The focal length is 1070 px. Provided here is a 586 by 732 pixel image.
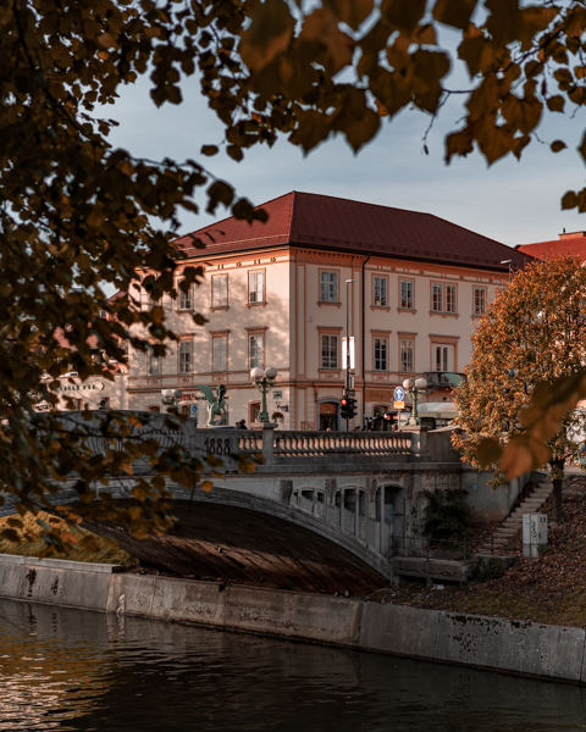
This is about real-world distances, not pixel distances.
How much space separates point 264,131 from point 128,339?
2.01 m

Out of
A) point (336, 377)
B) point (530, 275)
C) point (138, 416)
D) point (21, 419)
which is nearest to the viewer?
point (21, 419)

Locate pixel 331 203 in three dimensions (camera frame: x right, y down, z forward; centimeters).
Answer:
(207, -878, 5766)

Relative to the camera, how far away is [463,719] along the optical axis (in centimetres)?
2120

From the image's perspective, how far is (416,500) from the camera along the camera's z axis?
1286 inches

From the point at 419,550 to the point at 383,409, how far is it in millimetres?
24630

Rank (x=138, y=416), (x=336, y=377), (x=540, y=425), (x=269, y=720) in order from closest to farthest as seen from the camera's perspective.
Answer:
(x=540, y=425), (x=138, y=416), (x=269, y=720), (x=336, y=377)

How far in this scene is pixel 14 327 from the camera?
7.35m

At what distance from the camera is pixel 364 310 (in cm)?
5519

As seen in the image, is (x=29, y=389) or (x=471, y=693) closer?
(x=29, y=389)

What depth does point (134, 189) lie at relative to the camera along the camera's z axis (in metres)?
6.33

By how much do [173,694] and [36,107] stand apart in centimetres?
1916

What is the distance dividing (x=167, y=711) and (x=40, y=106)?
17714mm

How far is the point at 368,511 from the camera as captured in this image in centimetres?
3133

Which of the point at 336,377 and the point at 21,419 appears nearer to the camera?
the point at 21,419

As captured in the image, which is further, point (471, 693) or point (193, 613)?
point (193, 613)

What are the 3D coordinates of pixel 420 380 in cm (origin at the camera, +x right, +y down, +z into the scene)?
(392, 43, 3284)

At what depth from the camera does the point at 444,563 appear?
2941 centimetres

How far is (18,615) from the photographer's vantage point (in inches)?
1361

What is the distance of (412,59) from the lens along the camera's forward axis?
377 centimetres

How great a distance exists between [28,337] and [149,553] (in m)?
29.1

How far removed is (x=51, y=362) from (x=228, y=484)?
1970 centimetres

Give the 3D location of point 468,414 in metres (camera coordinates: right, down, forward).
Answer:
(5.17, 1.42, 31.58)
